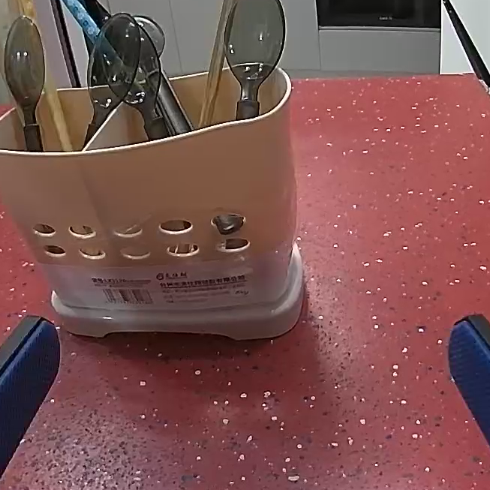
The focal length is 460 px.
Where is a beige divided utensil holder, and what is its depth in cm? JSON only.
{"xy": [174, 233], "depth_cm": 21.4}
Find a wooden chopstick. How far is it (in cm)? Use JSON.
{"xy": [216, 61], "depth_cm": 24.1}
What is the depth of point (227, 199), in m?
0.20
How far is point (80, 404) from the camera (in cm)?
22.4
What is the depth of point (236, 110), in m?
0.24
